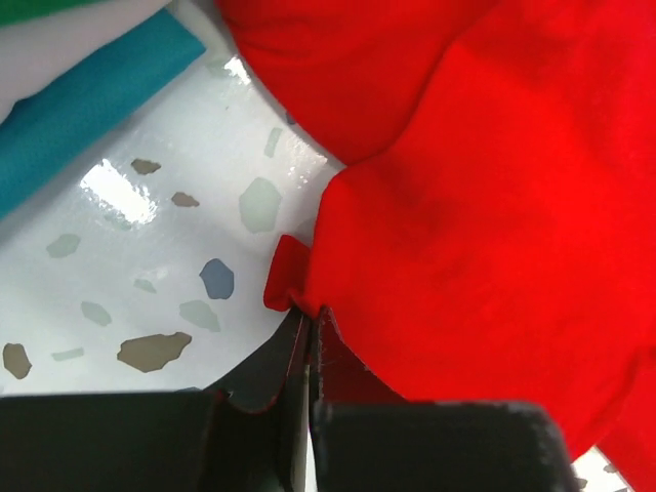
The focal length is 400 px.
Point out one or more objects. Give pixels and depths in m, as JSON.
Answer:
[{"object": "teal t-shirt", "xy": [92, 92], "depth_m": 0.107}]

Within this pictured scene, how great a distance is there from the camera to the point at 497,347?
0.172 metres

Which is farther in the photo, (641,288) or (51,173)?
(641,288)

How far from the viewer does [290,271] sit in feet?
0.490

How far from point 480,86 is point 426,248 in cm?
6.2

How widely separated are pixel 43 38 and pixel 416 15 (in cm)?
10.8

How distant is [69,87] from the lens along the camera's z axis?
4.09 inches

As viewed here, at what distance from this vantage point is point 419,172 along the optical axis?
0.479 feet

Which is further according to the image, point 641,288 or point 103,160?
point 641,288

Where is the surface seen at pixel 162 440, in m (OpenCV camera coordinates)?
(-0.014, 0.015, 0.031)

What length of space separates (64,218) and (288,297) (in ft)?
0.263

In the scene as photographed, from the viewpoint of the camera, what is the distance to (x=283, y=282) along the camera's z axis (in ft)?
0.492

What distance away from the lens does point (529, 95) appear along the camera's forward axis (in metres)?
0.147

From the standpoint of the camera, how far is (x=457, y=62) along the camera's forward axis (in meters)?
0.140

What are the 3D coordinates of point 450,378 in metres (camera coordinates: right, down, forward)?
(0.050, 0.056, 0.171)

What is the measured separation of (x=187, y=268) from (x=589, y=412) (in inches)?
7.64

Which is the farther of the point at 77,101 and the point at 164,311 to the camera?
the point at 164,311

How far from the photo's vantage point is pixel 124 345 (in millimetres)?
146
